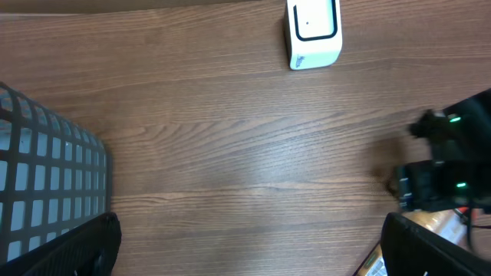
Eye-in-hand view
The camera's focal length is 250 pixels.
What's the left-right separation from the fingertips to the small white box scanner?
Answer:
Looks like 0.111 m to the right.
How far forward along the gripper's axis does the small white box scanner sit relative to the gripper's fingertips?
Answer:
About 0.405 m along the axis.
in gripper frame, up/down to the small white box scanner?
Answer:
The small white box scanner is 0.075 m up.
